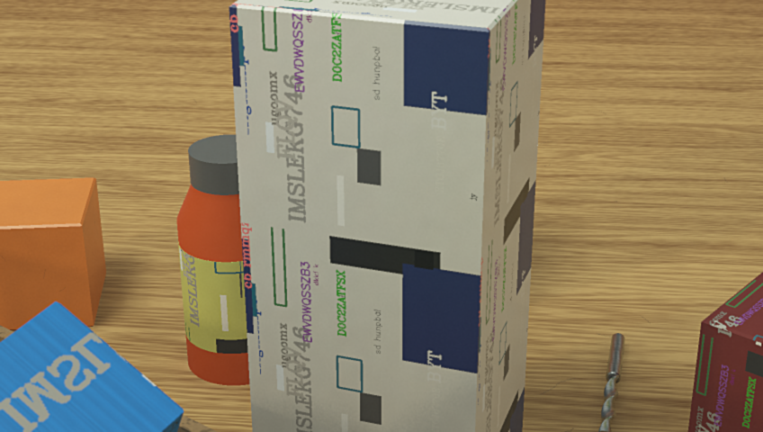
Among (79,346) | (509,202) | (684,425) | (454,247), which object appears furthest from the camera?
(684,425)

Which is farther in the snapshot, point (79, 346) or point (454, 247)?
point (454, 247)

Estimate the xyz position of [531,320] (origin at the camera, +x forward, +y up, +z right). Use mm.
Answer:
(557, -46, 66)

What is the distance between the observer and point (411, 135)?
0.339m

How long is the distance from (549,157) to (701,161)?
0.086 meters

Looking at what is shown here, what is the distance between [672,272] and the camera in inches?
23.55

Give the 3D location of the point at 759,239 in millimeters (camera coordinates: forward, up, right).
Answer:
(629, -12, 188)

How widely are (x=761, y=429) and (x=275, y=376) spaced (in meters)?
0.158

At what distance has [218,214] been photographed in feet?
1.583

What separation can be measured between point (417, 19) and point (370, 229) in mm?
63

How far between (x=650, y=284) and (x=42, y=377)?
1.219ft

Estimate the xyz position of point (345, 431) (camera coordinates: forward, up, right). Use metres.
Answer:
(0.387, -0.066, -0.011)

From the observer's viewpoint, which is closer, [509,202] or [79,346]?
[79,346]

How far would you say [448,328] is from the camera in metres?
0.360

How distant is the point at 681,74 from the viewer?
0.859 metres

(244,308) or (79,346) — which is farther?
(244,308)

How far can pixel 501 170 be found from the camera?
357 mm

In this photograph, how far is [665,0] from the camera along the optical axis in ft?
3.365

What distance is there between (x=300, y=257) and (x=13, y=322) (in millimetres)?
230

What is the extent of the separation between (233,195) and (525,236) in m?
0.130

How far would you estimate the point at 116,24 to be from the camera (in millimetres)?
967

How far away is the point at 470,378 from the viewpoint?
36.4 cm

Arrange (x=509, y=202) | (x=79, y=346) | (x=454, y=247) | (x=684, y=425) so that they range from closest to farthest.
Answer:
(x=79, y=346), (x=454, y=247), (x=509, y=202), (x=684, y=425)
